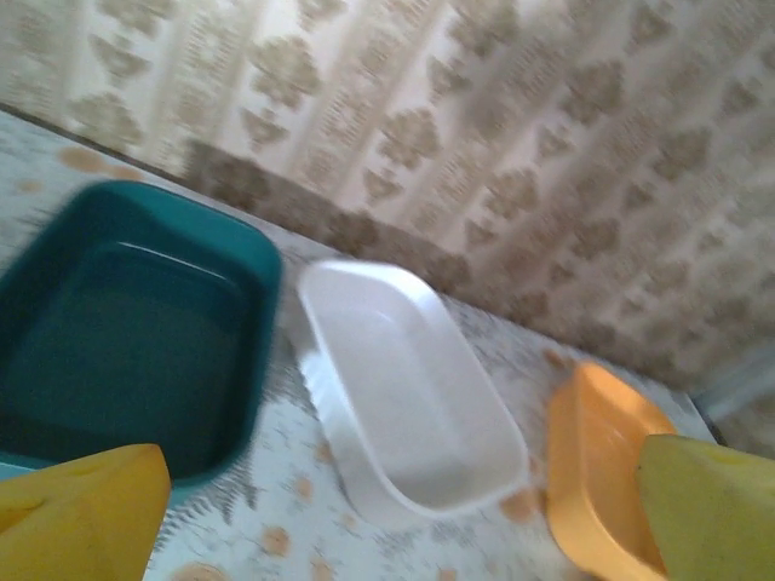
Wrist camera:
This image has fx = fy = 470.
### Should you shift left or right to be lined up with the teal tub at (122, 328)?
Easy: left.

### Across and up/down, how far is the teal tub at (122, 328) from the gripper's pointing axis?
You'd move 0.208 m to the left and 0.110 m down.

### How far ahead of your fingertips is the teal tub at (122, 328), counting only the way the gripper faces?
Something like 0.239 m.

